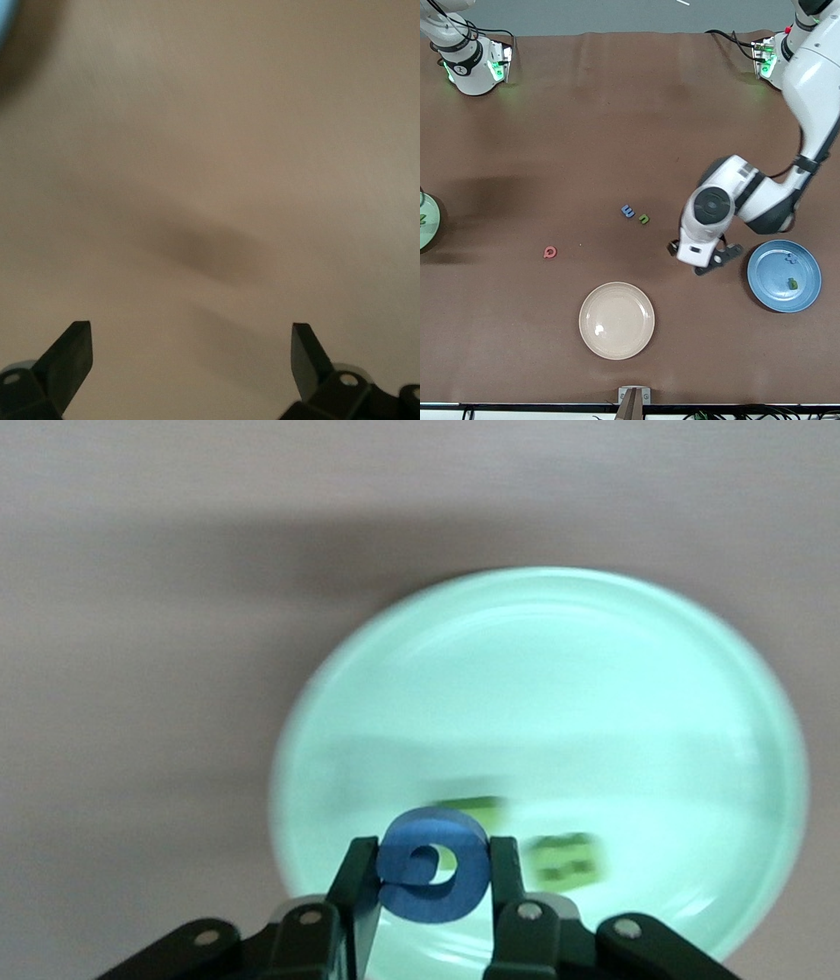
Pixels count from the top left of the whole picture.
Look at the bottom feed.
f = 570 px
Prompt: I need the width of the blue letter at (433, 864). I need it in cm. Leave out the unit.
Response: 3.0

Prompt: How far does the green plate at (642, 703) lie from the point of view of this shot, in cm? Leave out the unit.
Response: 22.4

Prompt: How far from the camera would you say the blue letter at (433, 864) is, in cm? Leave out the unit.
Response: 14.8

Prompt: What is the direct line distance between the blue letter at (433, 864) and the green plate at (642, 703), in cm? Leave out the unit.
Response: 11.5

